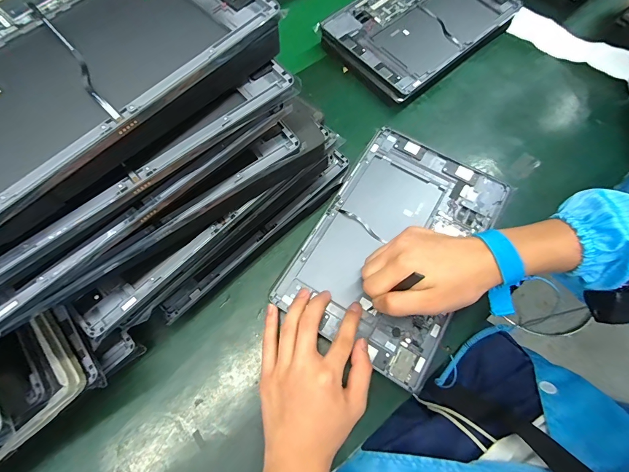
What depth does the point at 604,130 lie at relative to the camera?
422 mm

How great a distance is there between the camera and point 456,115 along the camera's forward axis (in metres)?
0.436

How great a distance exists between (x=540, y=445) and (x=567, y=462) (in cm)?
2.6

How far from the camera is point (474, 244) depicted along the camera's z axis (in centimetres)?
28.3

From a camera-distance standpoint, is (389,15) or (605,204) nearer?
(605,204)

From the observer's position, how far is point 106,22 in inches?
8.43

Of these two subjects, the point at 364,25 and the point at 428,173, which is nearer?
the point at 428,173

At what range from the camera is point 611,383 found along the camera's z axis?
0.921m

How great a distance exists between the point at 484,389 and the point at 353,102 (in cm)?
44.4

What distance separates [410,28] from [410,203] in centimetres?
27.0

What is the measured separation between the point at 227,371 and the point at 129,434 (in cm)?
10.3

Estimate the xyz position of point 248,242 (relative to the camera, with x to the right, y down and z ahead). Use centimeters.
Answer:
(-7.0, 0.7, 34.5)

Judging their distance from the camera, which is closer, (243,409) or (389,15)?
(243,409)

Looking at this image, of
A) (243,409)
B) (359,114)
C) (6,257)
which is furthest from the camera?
(359,114)

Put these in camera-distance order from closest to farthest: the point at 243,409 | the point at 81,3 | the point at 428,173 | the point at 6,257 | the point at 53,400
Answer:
the point at 6,257 < the point at 81,3 < the point at 53,400 < the point at 243,409 < the point at 428,173

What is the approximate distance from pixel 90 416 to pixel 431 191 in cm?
42.4

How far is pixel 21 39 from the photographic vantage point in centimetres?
20.2

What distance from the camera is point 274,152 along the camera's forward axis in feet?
0.872

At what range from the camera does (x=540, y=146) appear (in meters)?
0.418

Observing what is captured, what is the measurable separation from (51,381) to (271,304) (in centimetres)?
18.3

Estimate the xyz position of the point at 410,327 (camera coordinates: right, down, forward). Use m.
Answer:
(0.096, 0.092, 0.325)

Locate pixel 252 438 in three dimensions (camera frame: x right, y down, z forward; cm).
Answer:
(-5.8, 19.0, 30.4)

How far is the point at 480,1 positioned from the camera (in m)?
0.479
